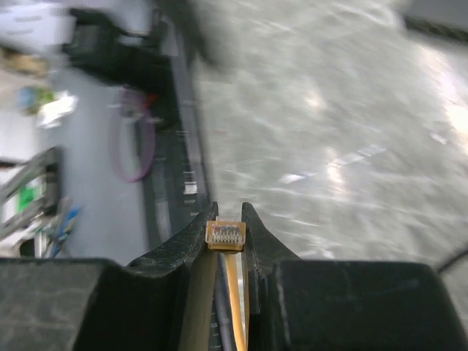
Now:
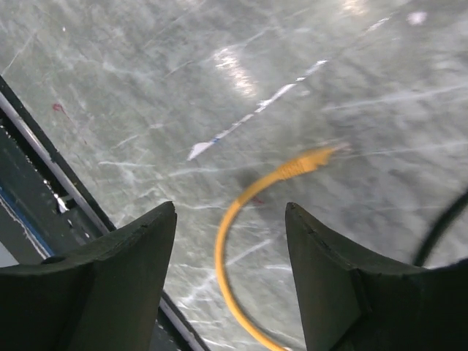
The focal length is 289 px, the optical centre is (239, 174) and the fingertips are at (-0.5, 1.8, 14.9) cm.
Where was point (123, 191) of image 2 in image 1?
[233, 191]
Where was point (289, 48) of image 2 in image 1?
[365, 137]
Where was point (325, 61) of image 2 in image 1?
[384, 150]
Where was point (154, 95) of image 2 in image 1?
[280, 141]
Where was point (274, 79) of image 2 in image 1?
[351, 150]
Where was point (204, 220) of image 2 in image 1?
[276, 224]
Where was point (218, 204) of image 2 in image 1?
[289, 216]
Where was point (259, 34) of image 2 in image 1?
[352, 126]
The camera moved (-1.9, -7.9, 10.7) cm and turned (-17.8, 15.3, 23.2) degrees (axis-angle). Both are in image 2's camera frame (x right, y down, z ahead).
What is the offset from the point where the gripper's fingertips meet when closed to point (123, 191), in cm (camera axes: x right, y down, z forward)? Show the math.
In image 1: (233, 191)
Lens distortion: small
Without the rotation = (233, 191) rotated by (17.8, -15.3, -23.2) degrees = (143, 118)
Shift in y = 118 − 191 = -73 px
Pixels from centre = 118 − 174 = -56 px
Depth = (focal length × move down − pixels from centre × move ahead) / shift = (289 × (-7.9) − (-56) × 10.7) / (-73) = (-2283.1 − (-599.2)) / (-73) = -1683.9 / (-73) = 23.1 cm
Right of the camera = (x − centre x) × depth / focal length = (123 − 239) × 23.1 / 289 = -9.3 cm
Down from the camera = (y − centre y) × depth / focal length = (191 − 174) × 23.1 / 289 = 1.4 cm
Offset = (right, down, depth) − fingertips = (-9.3, 1.4, 23.1) − (-0.5, 1.8, 14.9) = (-8.8, -0.4, 8.2) cm
If I closed now, would that point be between the fingertips? no
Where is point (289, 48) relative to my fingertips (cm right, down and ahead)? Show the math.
In image 1: (365, 137)
Lens distortion: small
Without the rotation = (365, 137) rotated by (17.8, -15.3, -23.2) degrees = (248, 12)
Shift in x = 248 − 289 = -41 px
Pixels from centre = 248 − 239 = 9 px
Depth = (focal length × move right − pixels from centre × move ahead) / shift = (289 × (-1.9) − 9 × 10.7) / (-41) = (-549.1 − 96.3) / (-41) = -645.4 / (-41) = 15.7 cm
Right of the camera = (x − centre x) × depth / focal length = (289 − 239) × 15.7 / 289 = 2.7 cm
Down from the camera = (y − centre y) × depth / focal length = (48 − 174) × 15.7 / 289 = -6.8 cm
Offset = (right, down, depth) − fingertips = (2.7, -6.8, 15.7) − (-0.5, 1.8, 14.9) = (3.2, -8.6, 0.8) cm
If I closed now, would that point be between the fingertips? no
